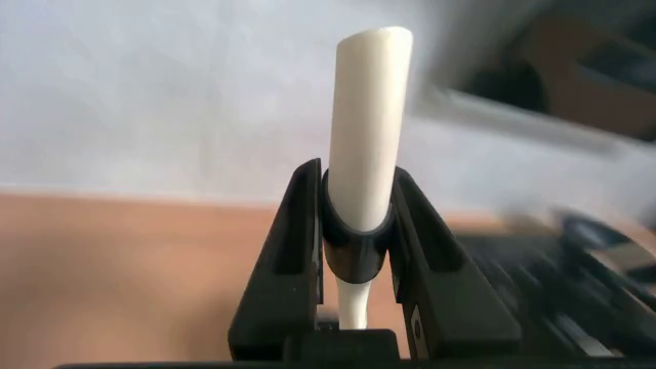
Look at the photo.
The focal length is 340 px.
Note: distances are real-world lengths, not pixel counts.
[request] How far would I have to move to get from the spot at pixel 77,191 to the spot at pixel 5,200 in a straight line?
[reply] 10.5 cm
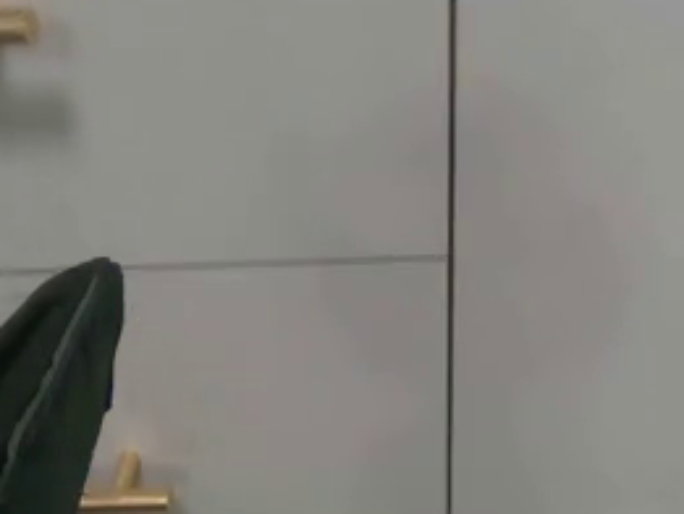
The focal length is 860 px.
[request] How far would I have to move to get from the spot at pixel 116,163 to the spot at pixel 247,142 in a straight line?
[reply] 5.2 cm
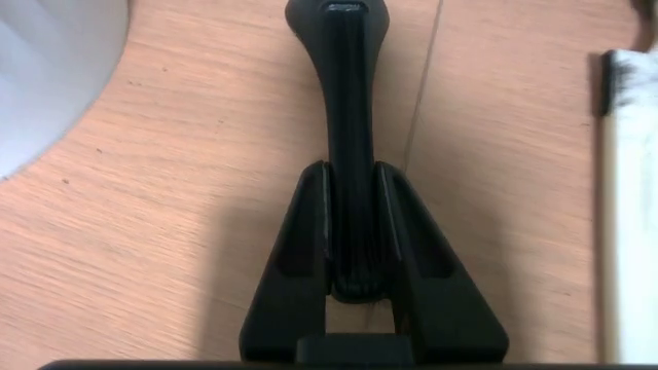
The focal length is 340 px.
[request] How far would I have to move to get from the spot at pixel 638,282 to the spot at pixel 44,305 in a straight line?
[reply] 23.5 cm
